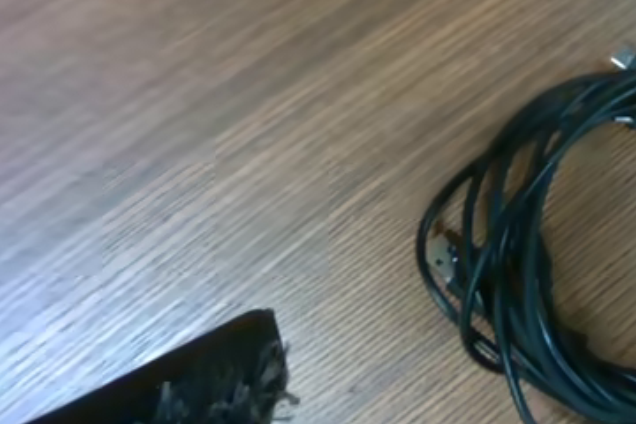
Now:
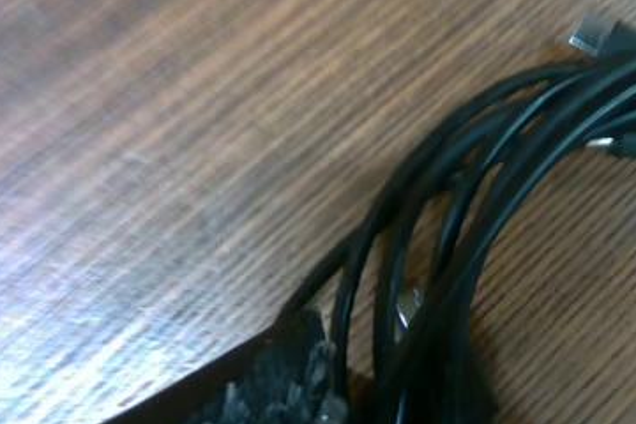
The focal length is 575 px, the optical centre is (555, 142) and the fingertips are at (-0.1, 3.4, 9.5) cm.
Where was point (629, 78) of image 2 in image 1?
out of view
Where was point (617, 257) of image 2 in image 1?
[630, 194]
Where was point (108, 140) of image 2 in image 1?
[348, 96]
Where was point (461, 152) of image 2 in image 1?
[541, 120]
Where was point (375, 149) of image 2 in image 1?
[493, 113]
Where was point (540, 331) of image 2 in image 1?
[580, 232]
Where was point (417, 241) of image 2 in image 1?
[512, 168]
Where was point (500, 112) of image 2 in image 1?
[564, 98]
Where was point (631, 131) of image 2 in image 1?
out of view
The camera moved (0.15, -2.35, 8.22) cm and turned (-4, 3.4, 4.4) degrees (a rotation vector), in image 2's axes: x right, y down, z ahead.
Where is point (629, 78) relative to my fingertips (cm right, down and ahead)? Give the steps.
In image 1: out of view, so can't triangulate
Estimated depth ≈ 11.2 cm
Right of the camera = (x - centre x) · depth / focal length = (629 - 555) · 11.2 / 575 = 1.4 cm
Down from the camera = (y - centre y) · depth / focal length = (78 - 142) · 11.2 / 575 = -1.2 cm
From the fingertips = (right, down, depth) - fingertips = (1.4, -1.2, 11.2) - (-0.1, 3.4, 9.5) = (1.5, -4.6, 1.7) cm
Between the fingers? no
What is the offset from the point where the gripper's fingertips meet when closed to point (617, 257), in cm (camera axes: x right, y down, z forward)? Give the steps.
In image 1: (630, 194)
Lens distortion: small
Without the rotation = (630, 194) rotated by (4, -3.4, -4.4) degrees = (598, 149)
Disparity in y = 149 - 257 = -108 px
Pixels from centre = 149 - 142 = 7 px
Depth = (focal length · move down - pixels from centre · move ahead) / disparity = (575 · (-2.35) - 7 · 8.22) / (-108) = (-1351.25 - 57.54) / (-108) = -1408.79 / (-108) = 13.0 cm
Right of the camera = (x - centre x) · depth / focal length = (617 - 555) · 13.0 / 575 = 1.4 cm
Down from the camera = (y - centre y) · depth / focal length = (257 - 142) · 13.0 / 575 = 2.6 cm
From the fingertips = (right, down, depth) - fingertips = (1.4, 2.6, 13.0) - (-0.1, 3.4, 9.5) = (1.5, -0.8, 3.5) cm
Between the fingers? no
